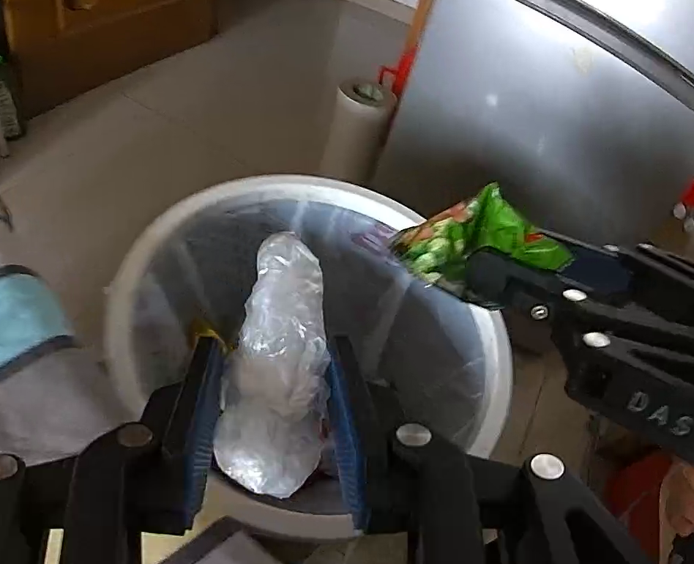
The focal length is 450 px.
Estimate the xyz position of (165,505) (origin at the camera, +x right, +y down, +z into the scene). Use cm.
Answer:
(-2.9, 3.9, 6.6)

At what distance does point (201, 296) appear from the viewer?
331 millimetres

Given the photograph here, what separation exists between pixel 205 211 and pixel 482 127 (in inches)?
20.12

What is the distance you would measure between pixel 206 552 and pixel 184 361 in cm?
22.1

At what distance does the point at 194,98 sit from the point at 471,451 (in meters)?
1.25

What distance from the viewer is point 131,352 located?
211 millimetres

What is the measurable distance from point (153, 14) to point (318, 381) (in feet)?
4.71

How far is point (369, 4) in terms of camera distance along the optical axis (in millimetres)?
2163

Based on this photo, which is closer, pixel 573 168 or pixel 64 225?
pixel 573 168

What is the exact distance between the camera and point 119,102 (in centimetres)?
108.5

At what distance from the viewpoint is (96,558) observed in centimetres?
4.6

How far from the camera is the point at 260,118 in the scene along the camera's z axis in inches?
47.18

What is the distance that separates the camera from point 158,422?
0.08 metres

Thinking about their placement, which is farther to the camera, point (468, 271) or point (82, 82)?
point (82, 82)

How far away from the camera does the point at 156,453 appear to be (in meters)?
0.07

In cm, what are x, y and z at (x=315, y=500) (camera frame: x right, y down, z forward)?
(-1.6, 14.5, 27.4)

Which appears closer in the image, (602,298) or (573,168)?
(602,298)

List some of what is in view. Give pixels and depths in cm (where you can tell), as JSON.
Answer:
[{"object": "crumpled clear plastic bag", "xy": [282, 367]}, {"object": "white trash bin", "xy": [132, 308], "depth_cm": 22.8}]
